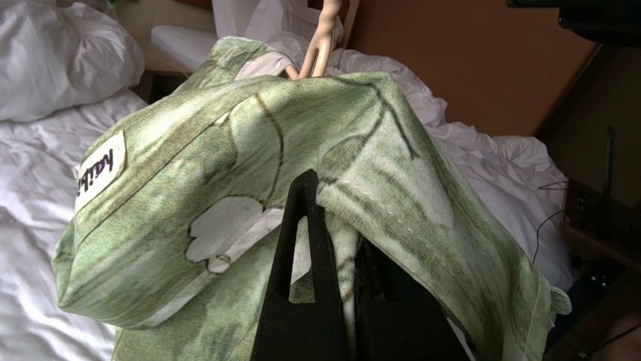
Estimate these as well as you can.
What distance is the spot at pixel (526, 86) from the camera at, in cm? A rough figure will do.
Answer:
It's about 213 centimetres away.
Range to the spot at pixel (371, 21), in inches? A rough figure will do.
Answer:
Somewhere near 101 inches.
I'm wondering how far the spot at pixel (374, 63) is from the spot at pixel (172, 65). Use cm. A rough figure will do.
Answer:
Straight line: 89 centimetres.
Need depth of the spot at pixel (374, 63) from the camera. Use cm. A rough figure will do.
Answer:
About 179 centimetres.
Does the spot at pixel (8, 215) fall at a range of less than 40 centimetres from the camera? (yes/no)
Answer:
no
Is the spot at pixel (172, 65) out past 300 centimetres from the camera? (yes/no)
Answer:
no
